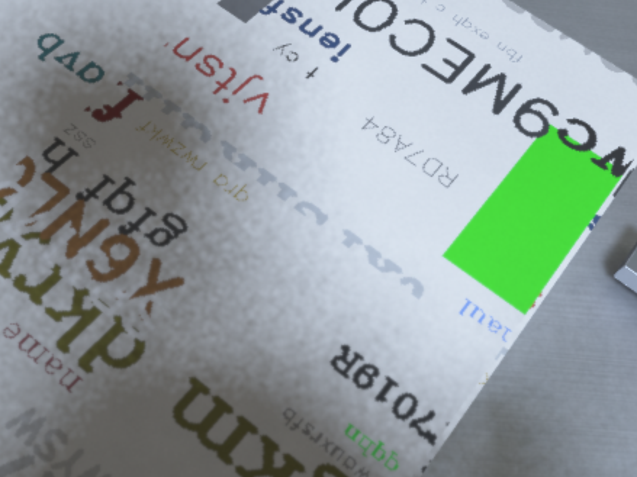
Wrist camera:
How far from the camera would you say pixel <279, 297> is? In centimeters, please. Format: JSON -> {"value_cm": 11}
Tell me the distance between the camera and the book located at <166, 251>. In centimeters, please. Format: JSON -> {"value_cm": 12}
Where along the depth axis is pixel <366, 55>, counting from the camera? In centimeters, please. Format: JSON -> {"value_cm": 14}
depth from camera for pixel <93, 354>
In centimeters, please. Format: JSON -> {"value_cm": 11}
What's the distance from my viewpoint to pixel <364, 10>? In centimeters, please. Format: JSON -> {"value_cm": 15}
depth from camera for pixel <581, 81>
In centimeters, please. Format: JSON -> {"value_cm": 15}
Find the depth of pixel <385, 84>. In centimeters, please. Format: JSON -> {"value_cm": 14}
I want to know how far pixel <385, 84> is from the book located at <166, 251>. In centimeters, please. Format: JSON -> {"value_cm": 5}
